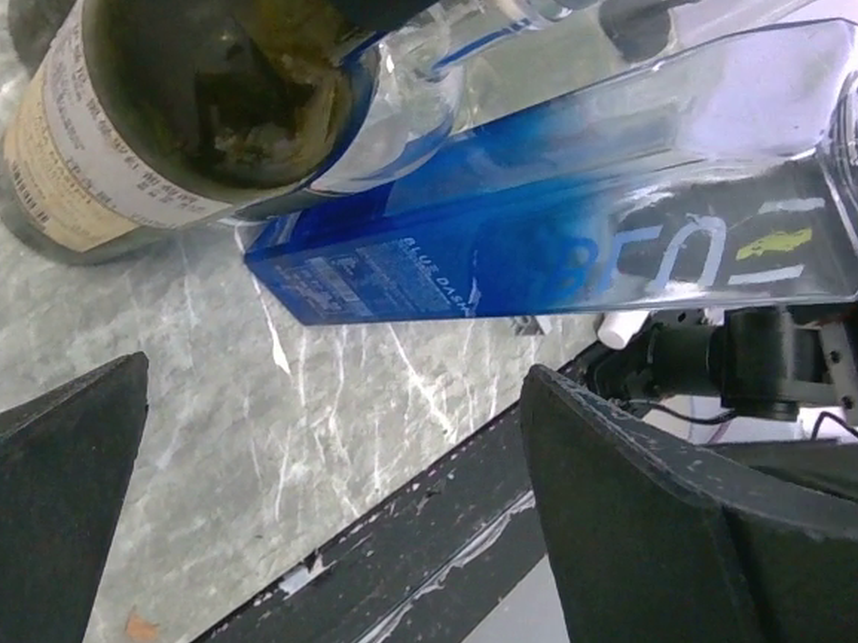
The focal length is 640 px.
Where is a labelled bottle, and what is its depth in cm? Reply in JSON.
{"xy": [695, 183], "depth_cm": 16.8}
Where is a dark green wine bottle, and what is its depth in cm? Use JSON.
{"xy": [200, 90], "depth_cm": 13.8}
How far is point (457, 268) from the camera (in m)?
0.250
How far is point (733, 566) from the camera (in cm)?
6.5
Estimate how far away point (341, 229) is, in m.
0.288
